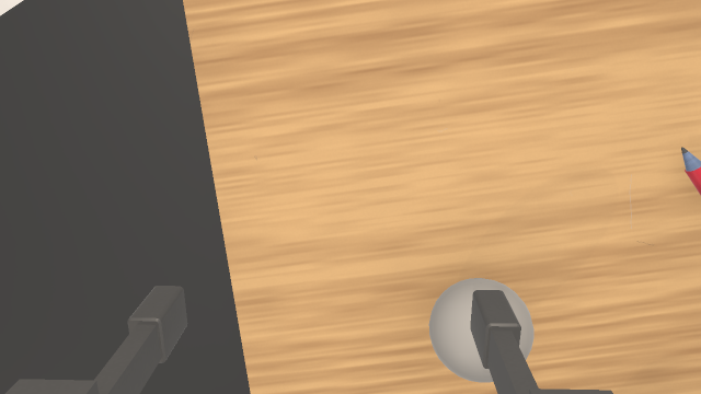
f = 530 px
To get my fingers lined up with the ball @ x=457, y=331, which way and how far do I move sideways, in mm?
About 44 millimeters to the right, I think.
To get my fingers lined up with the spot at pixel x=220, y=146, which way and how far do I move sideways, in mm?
About 51 millimeters to the left, I think.
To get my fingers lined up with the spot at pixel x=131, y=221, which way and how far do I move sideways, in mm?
About 89 millimeters to the left, I think.
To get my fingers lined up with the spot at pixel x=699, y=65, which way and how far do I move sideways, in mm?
About 144 millimeters to the right, I think.
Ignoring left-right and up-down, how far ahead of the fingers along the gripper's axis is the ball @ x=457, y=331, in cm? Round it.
The ball @ x=457, y=331 is 4 centimeters ahead.
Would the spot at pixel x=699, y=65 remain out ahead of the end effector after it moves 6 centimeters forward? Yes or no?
yes
